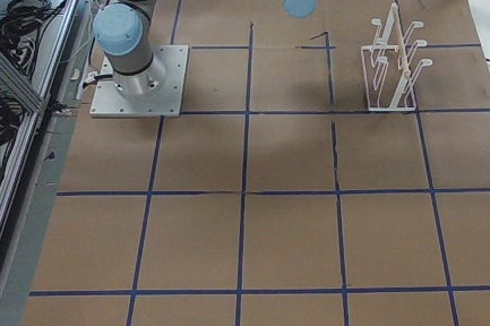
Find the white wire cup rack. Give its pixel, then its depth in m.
(387, 68), 1.081 m
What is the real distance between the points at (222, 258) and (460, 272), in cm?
54.9
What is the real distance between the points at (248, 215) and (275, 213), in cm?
6.7
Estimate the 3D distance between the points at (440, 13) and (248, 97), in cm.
69.5
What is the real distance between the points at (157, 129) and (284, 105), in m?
0.358
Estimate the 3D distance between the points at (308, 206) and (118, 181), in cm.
49.5
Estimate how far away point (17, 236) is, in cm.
182.8
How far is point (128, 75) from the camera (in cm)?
113.7
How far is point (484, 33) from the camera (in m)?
1.414
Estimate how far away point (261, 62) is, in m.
1.267
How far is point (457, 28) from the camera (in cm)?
132.8
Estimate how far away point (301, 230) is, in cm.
101.3
